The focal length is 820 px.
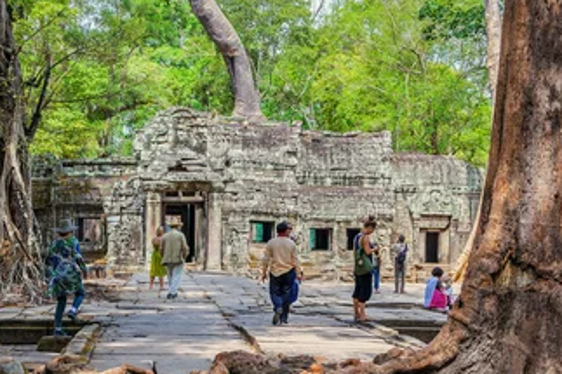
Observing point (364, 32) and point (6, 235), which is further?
point (364, 32)

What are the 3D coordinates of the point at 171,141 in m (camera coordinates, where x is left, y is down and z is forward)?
(3.36, -1.39, 25.05)

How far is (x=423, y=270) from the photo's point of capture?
28.5 metres

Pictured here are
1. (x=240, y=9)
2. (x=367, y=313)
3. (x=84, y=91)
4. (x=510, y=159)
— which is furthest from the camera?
(x=240, y=9)

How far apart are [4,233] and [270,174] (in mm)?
13728

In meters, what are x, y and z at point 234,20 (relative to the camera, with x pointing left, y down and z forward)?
(2.04, -7.19, 35.47)

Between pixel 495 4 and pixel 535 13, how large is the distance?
1428 cm

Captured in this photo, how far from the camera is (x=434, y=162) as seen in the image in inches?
1145

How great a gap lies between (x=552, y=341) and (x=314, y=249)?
73.5 feet

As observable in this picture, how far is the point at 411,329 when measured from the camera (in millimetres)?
11202

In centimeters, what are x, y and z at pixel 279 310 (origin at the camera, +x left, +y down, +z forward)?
(3, 159, 1058)

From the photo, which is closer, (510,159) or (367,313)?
(510,159)

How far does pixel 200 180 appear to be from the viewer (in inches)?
987

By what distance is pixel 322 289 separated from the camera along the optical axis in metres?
19.6

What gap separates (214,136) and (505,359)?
21.0 meters

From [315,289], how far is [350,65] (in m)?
14.7

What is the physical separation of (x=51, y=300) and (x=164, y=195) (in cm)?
1249

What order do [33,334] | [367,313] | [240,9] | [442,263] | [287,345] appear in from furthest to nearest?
[240,9]
[442,263]
[367,313]
[33,334]
[287,345]

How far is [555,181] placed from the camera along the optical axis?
5008 millimetres

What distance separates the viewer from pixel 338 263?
2691 centimetres

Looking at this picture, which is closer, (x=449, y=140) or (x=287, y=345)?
(x=287, y=345)

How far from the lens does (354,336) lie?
31.0 feet

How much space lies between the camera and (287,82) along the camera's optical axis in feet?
118
